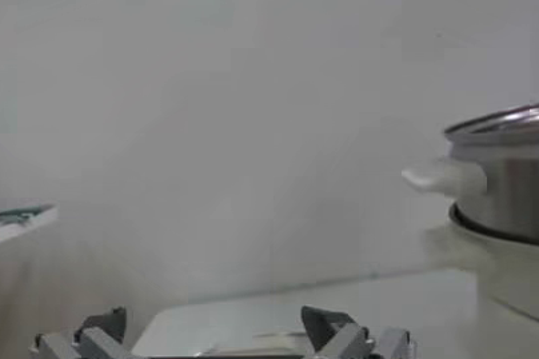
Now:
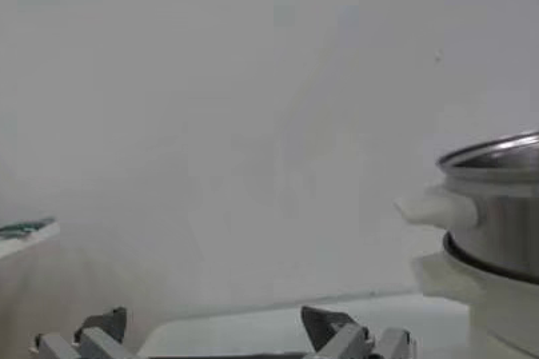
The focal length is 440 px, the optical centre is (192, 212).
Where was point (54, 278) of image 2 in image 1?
[52, 267]
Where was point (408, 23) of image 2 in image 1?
[407, 0]
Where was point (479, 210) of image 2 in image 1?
[488, 175]
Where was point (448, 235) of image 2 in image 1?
[455, 206]
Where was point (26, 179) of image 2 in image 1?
[22, 167]
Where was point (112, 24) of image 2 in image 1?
[107, 7]
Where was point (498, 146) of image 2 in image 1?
[503, 117]
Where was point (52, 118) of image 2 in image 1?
[48, 104]
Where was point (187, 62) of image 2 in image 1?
[184, 44]
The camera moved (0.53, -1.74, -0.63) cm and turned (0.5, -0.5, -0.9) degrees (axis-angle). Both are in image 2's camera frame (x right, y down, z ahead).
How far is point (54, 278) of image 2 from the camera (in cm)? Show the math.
Same point in image 1: (52, 267)
Lens distortion: small
With the camera's turn undone = (52, 267) rotated by (-0.5, 0.5, 0.9) degrees = (55, 269)
Disparity in y = 269 - 278 = -9 px, too small to triangulate
Depth by eye ≈ 79.3 cm
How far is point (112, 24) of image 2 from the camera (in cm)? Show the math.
Same point in image 1: (107, 7)
Lens distortion: small
With the camera's turn undone = (107, 7) rotated by (-0.5, 0.5, 0.9) degrees = (114, 11)
Disparity in y = 11 - 24 = -13 px
Pixels from centre = 11 - 212 = -201 px
Depth = (focal length · move down - pixels from centre · move ahead) / disparity = (440 · (-1.74) - (-201) · (-0.63)) / (-13) = (-765.6 - 126.63) / (-13) = -892.23 / (-13) = 68.6 cm
